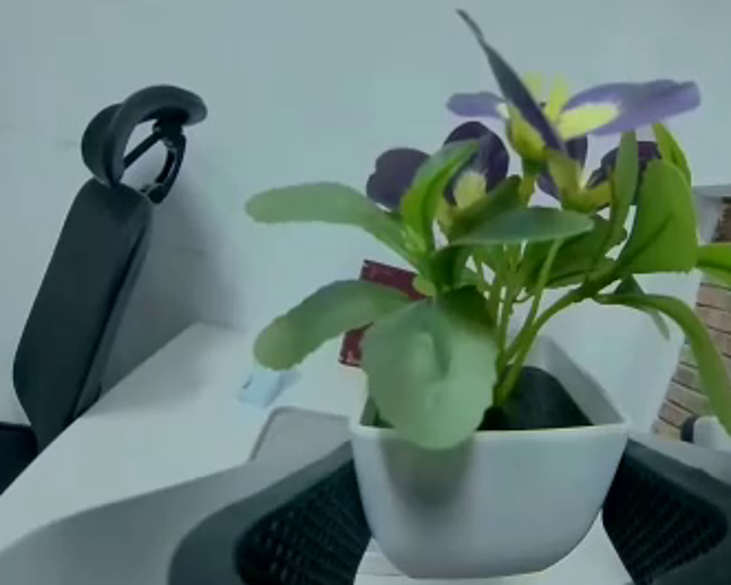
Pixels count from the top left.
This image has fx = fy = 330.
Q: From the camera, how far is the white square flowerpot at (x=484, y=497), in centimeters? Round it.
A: 6 centimeters
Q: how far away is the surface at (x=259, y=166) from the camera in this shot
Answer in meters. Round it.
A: 0.68 meters
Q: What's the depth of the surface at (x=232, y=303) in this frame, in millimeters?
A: 726 millimeters
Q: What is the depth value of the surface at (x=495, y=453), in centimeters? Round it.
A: 6 centimeters
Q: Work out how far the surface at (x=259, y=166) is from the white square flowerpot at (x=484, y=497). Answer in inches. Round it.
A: 29 inches
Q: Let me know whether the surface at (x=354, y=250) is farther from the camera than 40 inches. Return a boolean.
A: false
